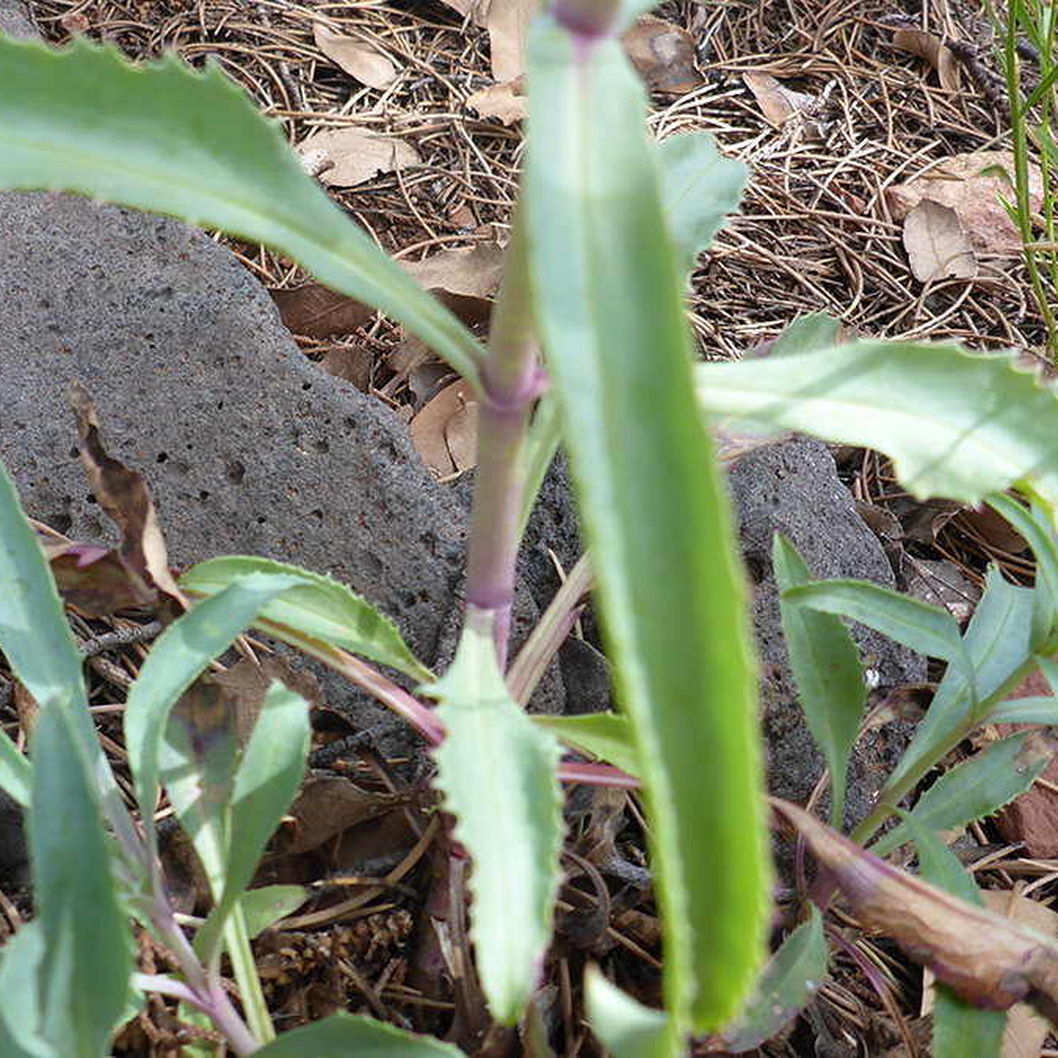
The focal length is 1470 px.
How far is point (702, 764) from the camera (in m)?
0.170
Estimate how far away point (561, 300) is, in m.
0.178
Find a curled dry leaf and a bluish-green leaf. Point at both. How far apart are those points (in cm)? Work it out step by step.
Curled dry leaf: at (124, 505), depth ≈ 26.8 cm
Bluish-green leaf: at (648, 511), depth ≈ 17.3 cm
Offset in the image plane ≈ 8.5 cm
Depth offset = 26.8 - 17.3 = 9.5 cm
Straight-line distance = √(offset in the image plane² + depth offset²) = √(8.5² + 9.5²) = 12.7 cm
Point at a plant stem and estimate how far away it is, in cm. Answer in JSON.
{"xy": [502, 445], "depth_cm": 25.2}
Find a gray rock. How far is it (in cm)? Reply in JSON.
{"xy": [828, 550], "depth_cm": 37.3}
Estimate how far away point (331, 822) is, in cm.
31.2
